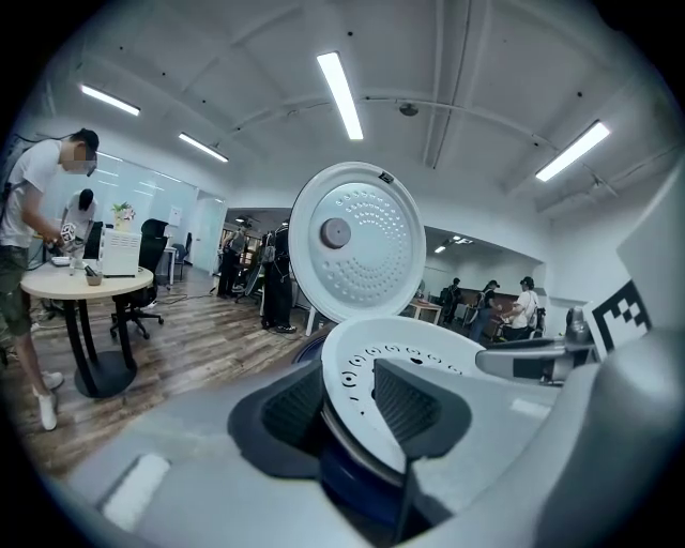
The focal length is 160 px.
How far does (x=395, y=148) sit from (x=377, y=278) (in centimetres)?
347.3

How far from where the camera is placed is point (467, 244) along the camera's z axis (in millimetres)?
4532

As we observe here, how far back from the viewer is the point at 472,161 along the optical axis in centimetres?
202.6

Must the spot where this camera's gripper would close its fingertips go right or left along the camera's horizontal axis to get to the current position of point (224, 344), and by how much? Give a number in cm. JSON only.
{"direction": "left", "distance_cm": 135.1}

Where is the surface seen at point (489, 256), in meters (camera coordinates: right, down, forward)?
(4.595, -0.798, 4.276)

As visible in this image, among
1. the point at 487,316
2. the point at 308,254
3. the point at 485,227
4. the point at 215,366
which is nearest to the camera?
the point at 308,254

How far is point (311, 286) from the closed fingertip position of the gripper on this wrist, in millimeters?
118

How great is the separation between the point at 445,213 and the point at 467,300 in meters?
3.477

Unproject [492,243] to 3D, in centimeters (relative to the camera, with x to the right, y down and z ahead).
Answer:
(257.1, -66.7, 229.0)

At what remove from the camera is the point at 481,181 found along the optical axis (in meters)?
2.285

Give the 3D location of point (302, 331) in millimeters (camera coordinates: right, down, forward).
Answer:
(-681, 743, 2260)

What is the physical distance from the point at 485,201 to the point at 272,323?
4171 mm

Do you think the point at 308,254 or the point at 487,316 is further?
the point at 487,316

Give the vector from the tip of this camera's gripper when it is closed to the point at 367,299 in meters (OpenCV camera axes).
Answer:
(0.023, -0.023, 0.155)

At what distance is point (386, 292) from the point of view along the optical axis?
0.936ft

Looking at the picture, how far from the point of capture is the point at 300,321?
2594mm

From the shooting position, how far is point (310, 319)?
215.1cm

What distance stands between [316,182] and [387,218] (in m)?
0.138

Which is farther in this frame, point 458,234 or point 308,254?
point 458,234

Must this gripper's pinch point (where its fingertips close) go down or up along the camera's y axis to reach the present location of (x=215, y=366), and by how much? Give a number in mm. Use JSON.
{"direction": "down", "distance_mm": 702}

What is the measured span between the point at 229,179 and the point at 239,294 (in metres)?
3.645

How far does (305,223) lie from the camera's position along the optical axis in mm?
195

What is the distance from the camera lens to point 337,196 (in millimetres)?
218

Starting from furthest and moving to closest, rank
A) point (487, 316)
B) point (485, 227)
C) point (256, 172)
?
1. point (256, 172)
2. point (487, 316)
3. point (485, 227)

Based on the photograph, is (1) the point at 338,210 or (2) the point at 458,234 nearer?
(1) the point at 338,210

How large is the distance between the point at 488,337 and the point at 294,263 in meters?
4.958

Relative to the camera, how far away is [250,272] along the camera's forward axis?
2669 millimetres
